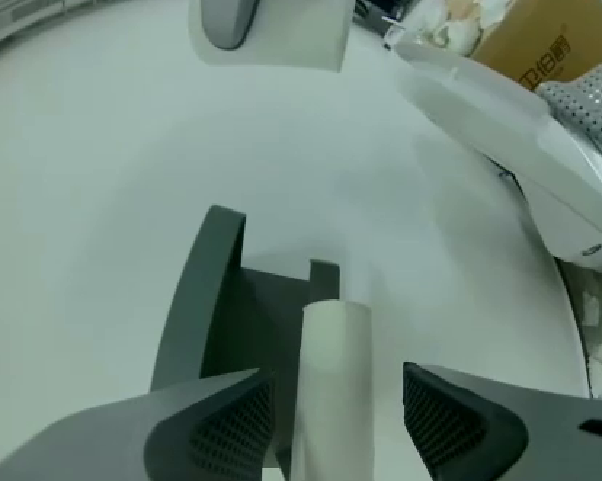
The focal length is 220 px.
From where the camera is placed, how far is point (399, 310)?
23.3 centimetres

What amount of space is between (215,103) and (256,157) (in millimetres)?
169

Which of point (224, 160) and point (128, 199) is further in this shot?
point (224, 160)

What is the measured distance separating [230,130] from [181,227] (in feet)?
0.629

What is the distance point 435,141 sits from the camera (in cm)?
50.7

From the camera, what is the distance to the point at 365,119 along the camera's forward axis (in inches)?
18.00

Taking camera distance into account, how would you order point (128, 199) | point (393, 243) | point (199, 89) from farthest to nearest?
point (199, 89) → point (393, 243) → point (128, 199)

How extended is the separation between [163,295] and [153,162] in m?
0.187

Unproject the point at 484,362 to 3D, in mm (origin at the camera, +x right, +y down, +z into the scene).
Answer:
(250, 167, 212)

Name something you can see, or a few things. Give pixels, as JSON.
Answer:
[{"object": "dark holder", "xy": [201, 307]}]

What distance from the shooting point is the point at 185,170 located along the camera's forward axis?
27.0cm

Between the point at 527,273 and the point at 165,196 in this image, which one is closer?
the point at 165,196

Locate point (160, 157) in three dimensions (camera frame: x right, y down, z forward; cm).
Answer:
(-19.2, -11.4, 27.2)

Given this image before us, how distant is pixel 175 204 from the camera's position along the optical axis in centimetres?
24.1

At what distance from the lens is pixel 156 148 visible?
27.9 centimetres

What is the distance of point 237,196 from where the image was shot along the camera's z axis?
10.49 inches

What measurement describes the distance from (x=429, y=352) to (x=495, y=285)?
21.7 cm

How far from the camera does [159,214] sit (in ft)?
0.756
